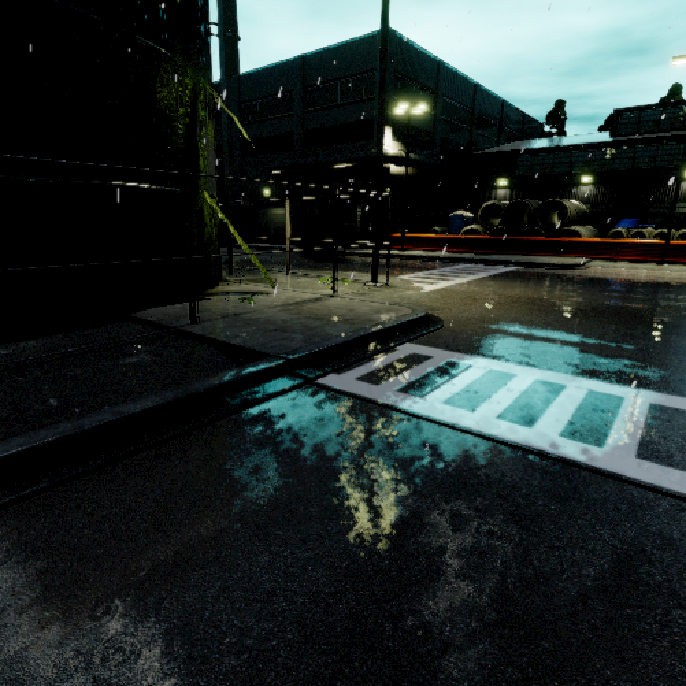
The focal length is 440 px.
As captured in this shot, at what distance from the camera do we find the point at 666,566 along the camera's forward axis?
3.27 m

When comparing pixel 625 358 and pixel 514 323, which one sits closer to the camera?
pixel 625 358

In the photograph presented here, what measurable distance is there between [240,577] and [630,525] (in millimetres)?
3070

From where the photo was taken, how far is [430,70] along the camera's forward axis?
117 ft

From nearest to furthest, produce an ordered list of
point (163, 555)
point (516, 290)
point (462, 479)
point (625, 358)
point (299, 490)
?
point (163, 555) < point (299, 490) < point (462, 479) < point (625, 358) < point (516, 290)

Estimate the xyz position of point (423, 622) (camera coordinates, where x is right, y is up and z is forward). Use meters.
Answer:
(0.47, -1.68, 2.71)

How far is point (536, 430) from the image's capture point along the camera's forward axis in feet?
17.2

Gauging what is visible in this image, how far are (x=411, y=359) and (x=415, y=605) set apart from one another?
5.18 m

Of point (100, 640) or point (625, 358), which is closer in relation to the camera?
point (100, 640)

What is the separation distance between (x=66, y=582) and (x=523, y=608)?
9.71ft

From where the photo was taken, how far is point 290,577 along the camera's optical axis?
2.98 m

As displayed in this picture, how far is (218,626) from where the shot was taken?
102 inches

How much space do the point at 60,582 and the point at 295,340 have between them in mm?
5341

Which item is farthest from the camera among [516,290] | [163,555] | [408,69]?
[408,69]

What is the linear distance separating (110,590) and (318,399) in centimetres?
347

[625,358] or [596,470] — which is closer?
[596,470]

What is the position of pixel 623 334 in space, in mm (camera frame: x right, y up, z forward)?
(5980, 186, 9849)

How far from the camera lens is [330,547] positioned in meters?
3.27

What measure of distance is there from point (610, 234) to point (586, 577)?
101ft

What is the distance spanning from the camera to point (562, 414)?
5.72 meters

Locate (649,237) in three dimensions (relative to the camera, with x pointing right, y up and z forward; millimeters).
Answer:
(18422, 6405, 27754)

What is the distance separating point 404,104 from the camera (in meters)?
29.6

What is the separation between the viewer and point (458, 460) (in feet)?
14.9
